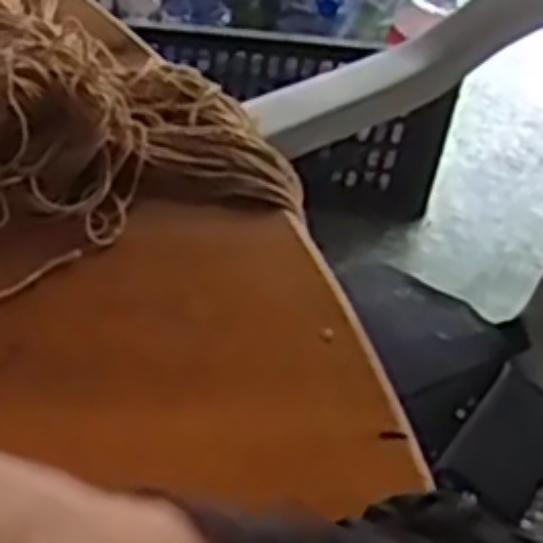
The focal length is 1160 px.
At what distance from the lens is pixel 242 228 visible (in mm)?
527

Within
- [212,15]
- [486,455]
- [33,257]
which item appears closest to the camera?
[33,257]

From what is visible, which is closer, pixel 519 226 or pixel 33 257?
pixel 33 257

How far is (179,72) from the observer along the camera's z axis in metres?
0.586

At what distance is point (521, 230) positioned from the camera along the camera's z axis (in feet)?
5.551

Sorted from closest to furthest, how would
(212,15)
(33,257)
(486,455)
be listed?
(33,257), (486,455), (212,15)

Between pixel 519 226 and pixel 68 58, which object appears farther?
pixel 519 226

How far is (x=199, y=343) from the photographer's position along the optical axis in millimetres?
485

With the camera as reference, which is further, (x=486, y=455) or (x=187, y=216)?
(x=486, y=455)

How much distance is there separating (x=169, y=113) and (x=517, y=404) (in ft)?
1.656

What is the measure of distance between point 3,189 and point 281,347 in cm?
14.3

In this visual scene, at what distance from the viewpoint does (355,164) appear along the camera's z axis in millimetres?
1650

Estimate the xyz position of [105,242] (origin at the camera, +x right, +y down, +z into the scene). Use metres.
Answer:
(-0.073, -0.012, 0.511)

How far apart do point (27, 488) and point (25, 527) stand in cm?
1.1

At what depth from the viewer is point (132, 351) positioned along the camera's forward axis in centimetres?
47.5

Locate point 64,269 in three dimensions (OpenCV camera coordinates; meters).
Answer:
(-0.089, -0.001, 0.497)

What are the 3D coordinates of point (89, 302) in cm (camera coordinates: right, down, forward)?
(-7.6, 1.3, 48.5)

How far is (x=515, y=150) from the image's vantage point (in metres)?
1.835

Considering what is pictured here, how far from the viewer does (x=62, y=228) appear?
50.8 cm

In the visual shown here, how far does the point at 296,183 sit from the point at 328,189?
1.103 meters

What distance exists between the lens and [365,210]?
5.451 ft

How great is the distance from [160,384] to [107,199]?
0.097 meters

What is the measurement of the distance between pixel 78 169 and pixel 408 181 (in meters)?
1.170
